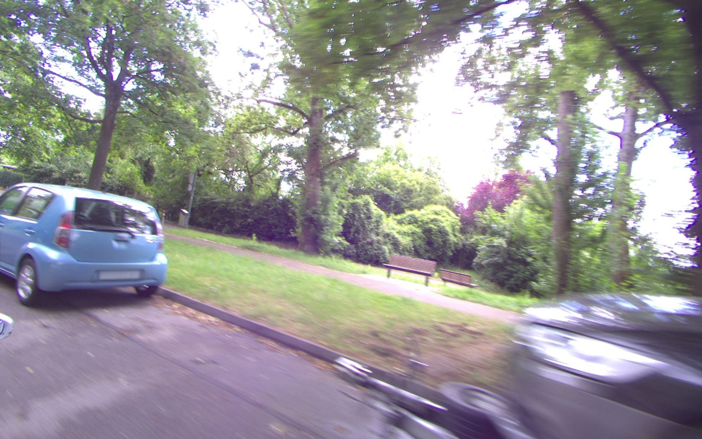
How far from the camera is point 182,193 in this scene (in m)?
24.7

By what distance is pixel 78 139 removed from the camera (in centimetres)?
1542

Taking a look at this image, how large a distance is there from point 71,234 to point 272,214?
18.6 meters

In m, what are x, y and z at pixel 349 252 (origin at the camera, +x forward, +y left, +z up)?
(21.24, 0.18, -1.30)

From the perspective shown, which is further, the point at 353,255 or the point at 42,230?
the point at 353,255

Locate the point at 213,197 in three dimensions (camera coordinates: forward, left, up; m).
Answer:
(23.78, 9.17, 2.00)

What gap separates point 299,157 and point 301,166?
2.58 ft

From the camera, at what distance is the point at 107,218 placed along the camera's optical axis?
19.5 feet

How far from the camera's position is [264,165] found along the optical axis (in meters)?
26.6

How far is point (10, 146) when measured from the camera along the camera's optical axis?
2051 centimetres

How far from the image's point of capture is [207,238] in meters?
16.0

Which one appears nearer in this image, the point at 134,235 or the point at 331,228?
the point at 134,235

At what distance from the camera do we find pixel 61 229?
4489 millimetres

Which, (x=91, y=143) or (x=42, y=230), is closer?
(x=42, y=230)

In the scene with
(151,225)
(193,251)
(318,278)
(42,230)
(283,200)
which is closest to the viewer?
(42,230)

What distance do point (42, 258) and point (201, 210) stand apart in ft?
68.7

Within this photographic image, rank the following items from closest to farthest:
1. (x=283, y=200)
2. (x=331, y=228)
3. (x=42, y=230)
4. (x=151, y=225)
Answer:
(x=42, y=230) < (x=151, y=225) < (x=331, y=228) < (x=283, y=200)

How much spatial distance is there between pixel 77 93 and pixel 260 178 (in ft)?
41.6

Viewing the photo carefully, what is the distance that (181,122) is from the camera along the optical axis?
15778mm

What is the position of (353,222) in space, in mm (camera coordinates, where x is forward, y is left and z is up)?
(22003, -36, 382)

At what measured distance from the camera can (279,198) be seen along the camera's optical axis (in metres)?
23.9

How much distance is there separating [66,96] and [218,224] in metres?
11.7

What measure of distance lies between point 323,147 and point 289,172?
4.45 metres
